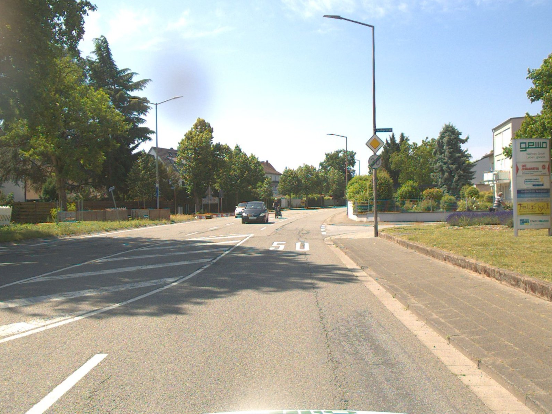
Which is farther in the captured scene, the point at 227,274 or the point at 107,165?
the point at 107,165

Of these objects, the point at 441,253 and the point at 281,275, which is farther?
the point at 441,253

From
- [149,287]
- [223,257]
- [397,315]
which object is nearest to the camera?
[397,315]

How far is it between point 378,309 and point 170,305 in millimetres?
3192

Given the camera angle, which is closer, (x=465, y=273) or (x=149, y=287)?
(x=149, y=287)

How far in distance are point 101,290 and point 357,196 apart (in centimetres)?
3494

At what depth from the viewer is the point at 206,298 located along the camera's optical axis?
919 cm

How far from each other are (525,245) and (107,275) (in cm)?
1007

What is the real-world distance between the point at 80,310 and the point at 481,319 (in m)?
5.54

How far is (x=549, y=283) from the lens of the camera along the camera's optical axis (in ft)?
26.4

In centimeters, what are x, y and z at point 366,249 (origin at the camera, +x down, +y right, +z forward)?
(134, 298, 1825)

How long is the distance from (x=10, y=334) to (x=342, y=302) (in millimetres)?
4820

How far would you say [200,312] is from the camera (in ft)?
26.5

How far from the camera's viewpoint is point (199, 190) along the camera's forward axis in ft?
225

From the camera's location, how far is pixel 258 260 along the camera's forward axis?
15515mm

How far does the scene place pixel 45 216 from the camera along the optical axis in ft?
158

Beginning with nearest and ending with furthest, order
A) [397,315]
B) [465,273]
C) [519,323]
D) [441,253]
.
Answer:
[519,323] < [397,315] < [465,273] < [441,253]

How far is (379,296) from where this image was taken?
32.1 ft

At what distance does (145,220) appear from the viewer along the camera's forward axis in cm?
4192

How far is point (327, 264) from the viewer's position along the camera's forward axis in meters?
14.9

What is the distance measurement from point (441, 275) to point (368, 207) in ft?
99.5

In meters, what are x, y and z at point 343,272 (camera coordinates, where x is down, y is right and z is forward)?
(1.46, 1.57, 13.07)

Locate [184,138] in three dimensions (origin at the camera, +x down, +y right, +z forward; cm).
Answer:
(-786, -1102, 6683)
